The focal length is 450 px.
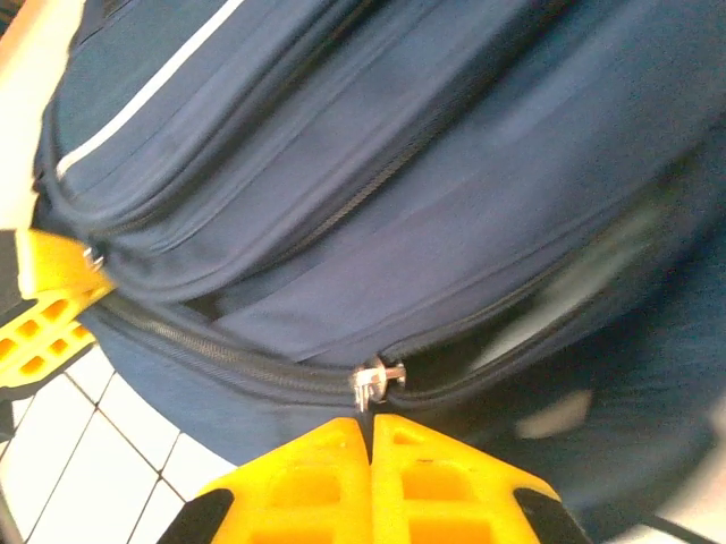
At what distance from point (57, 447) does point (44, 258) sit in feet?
0.76

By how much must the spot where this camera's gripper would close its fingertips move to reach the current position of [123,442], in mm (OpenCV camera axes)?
(-159, 74, 198)

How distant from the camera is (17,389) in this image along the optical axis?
0.18 meters

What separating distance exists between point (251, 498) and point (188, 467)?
8.63 inches

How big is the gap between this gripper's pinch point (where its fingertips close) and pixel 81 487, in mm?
299

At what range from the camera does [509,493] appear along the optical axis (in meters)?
0.06

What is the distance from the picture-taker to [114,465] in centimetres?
28.7

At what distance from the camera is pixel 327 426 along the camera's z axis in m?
0.09

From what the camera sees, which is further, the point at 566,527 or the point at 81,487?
the point at 81,487

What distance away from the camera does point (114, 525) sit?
0.27m

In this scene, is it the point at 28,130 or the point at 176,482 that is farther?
the point at 28,130

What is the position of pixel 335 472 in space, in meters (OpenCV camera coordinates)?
(-0.004, 0.030, 0.070)

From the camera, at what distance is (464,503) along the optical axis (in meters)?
0.06

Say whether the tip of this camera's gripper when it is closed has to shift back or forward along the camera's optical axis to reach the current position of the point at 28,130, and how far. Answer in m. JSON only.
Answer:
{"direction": "forward", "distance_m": 0.439}

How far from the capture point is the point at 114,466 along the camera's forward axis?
0.29 metres

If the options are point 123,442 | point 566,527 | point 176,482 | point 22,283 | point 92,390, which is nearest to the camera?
point 566,527

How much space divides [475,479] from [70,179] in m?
0.16

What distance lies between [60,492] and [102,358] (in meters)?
0.09

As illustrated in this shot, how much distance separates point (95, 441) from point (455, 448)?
319 mm

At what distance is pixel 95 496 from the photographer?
0.934 feet

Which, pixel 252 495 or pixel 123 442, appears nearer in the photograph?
pixel 252 495

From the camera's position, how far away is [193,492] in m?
0.24

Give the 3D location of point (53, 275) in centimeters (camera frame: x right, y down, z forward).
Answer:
(-11.9, 0.0, 17.1)

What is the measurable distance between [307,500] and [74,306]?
0.15 metres

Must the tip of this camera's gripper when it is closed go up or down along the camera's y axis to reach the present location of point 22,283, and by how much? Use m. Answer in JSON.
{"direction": "up", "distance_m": 0.032}

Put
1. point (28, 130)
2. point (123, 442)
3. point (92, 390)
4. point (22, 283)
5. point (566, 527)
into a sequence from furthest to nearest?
point (28, 130) → point (92, 390) → point (123, 442) → point (22, 283) → point (566, 527)

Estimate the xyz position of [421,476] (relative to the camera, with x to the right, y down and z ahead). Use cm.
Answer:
(0.9, 3.1, 7.0)
